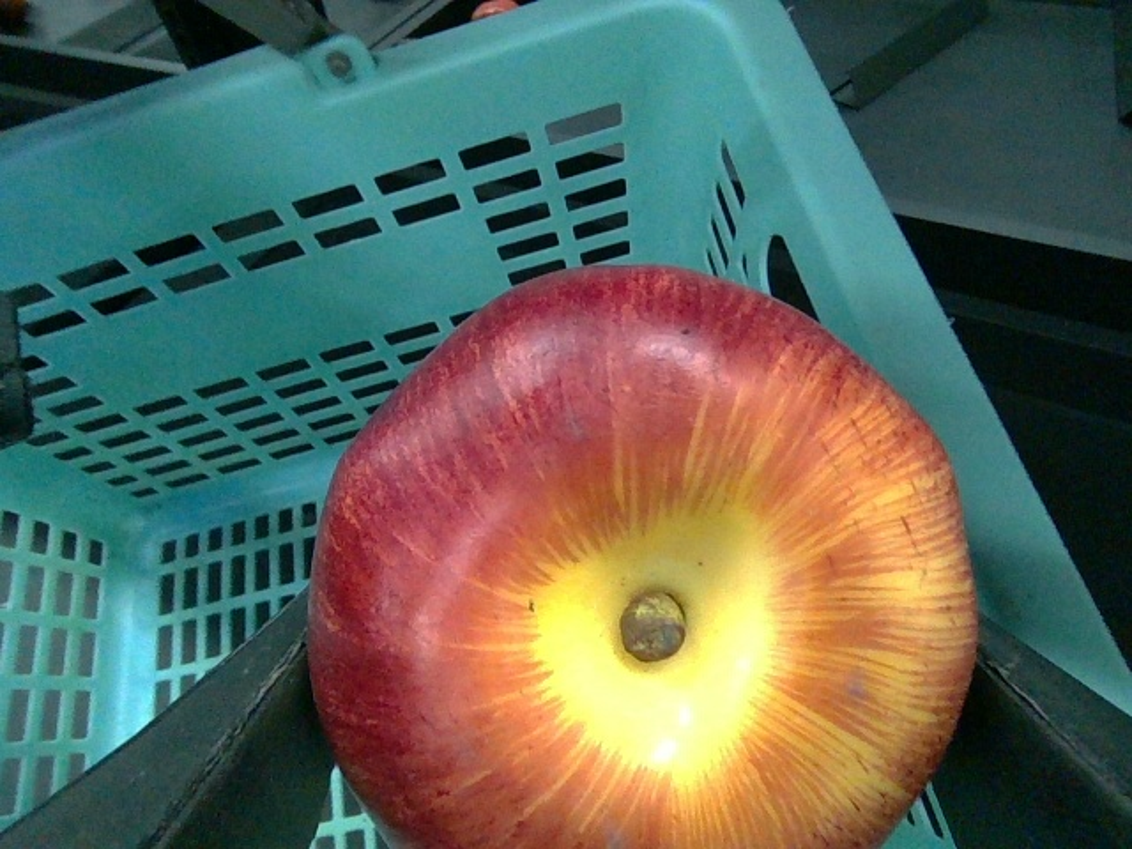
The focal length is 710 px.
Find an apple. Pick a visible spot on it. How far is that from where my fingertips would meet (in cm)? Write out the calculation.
Where the fingertips would meet: pixel (621, 591), depth ~ 10.0 cm
Apple: pixel (642, 588), depth ~ 6.7 cm
Forward = object depth - fingertip depth = 6.7 - 10.0 = -3.3 cm
Right of the fingertips ~ -0.1 cm
Down from the fingertips ~ -0.8 cm
Straight-line distance = sqrt(forward**2 + right**2 + down**2) = sqrt((-3.3)**2 + (-0.1)**2 + (-0.8)**2) = 3.4 cm
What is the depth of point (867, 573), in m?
0.064
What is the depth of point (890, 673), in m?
0.064
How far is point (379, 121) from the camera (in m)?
0.221
